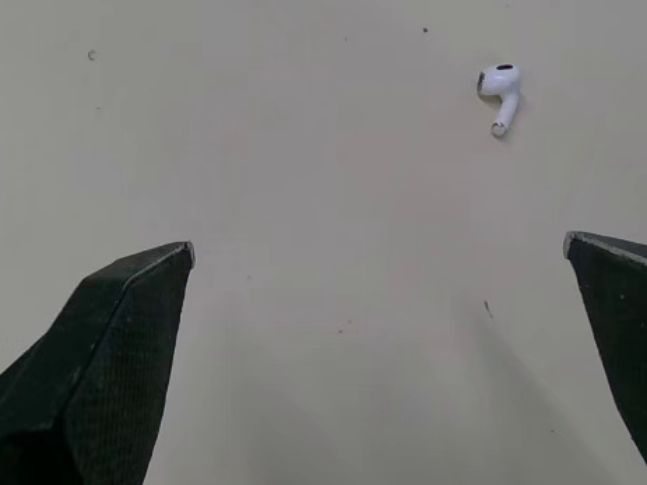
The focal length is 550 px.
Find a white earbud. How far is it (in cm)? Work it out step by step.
Location: (499, 80)
Opposite edges: (498, 64), (498, 136)
Size in pixels = 136 - 64 = 72 px
Real size ≈ 2.9 cm
Depth = focal length * real size / size in pixels = 550 * 2.9 / 72 = 22.2 cm
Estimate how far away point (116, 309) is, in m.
0.070
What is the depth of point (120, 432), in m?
0.069
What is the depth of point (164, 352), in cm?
8.7
